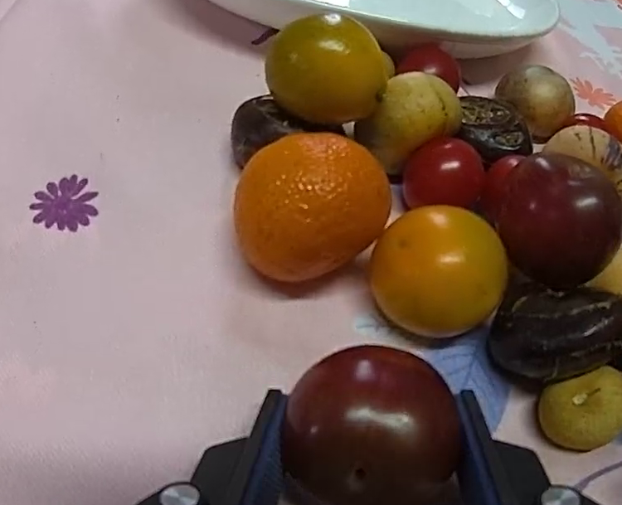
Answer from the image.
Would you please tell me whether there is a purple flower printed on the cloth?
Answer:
Yes, there is a purple flower on the left side of the cloth.
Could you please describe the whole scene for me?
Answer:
A gripper with dark jaws is holding a round, dark red fruit that looks like a tomato above a pale pink cloth with floral prints. Beyond it lies a pile of small round fruits in orange, yellow-green, red and dark brown. The edge of a white dish is visible at the top.
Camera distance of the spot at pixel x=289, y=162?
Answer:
0.13 meters
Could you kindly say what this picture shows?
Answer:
It shows a gripper grasping a dark red, tomato-like fruit near a colorful assortment of small produce on a pink patterned cloth.
